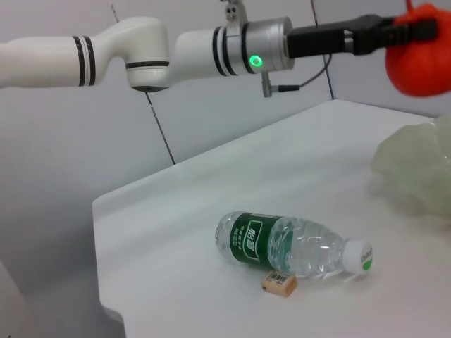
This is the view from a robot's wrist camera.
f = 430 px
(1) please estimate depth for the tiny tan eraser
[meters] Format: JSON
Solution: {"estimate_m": 0.443}
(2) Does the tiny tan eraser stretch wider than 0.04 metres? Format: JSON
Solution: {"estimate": false}
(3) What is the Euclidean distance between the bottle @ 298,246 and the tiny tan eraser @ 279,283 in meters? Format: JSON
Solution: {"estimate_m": 0.043}
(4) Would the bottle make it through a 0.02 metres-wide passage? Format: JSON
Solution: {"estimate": false}
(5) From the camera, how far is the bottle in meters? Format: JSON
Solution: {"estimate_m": 0.439}
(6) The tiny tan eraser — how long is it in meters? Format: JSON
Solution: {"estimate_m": 0.033}
